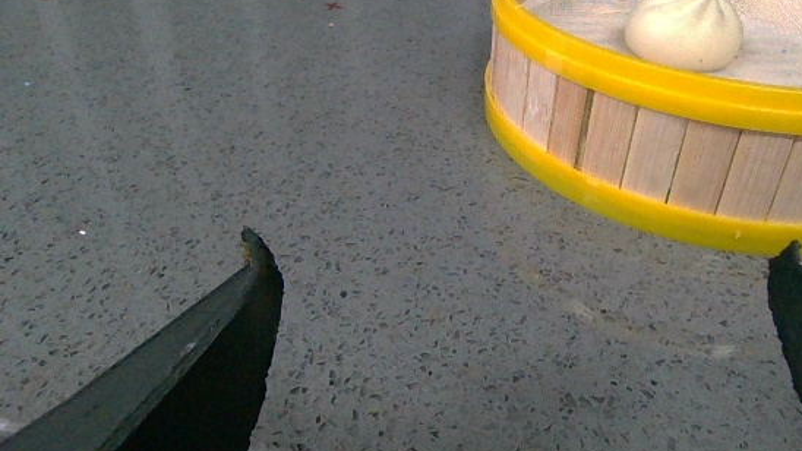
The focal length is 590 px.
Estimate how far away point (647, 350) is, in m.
0.183
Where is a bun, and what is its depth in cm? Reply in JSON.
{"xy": [684, 27], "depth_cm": 28.8}
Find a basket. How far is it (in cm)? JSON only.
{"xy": [703, 158], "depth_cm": 20.7}
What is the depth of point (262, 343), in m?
0.090
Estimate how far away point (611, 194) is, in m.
0.230
